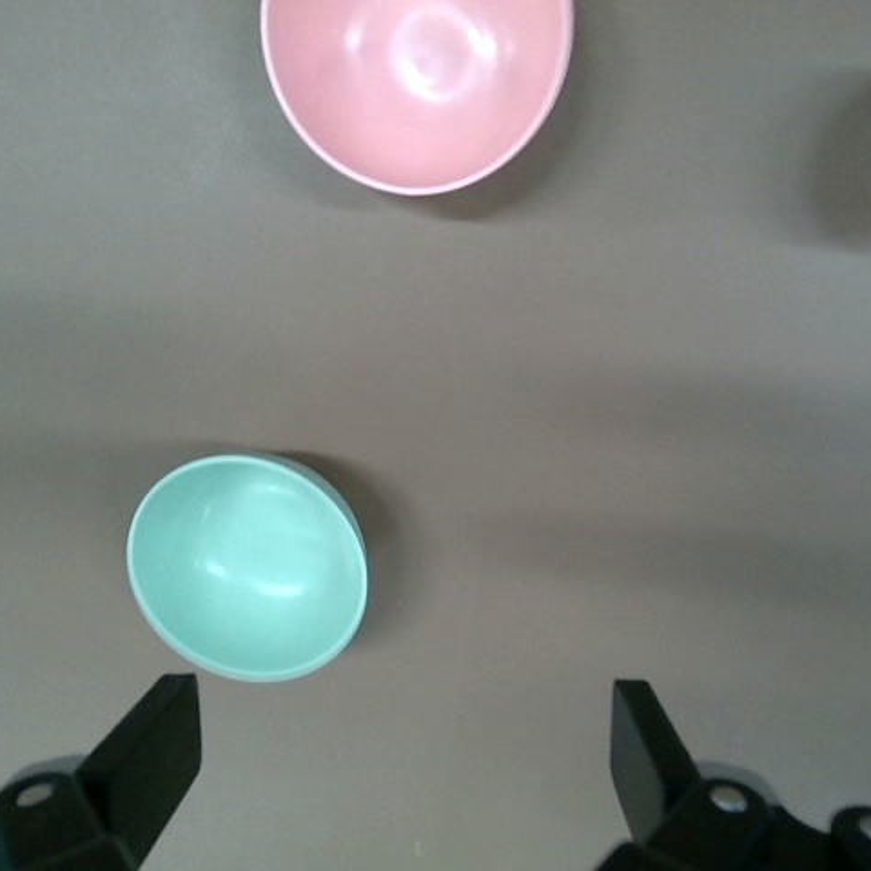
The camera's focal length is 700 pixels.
the on-screen vertical direction for getting the pink bowl at pixel (414, 95) to the brighter blue bowl at pixel (245, 548) is down
Relative to the pink bowl at pixel (414, 95), the brighter blue bowl at pixel (245, 548) is on the left in the image.
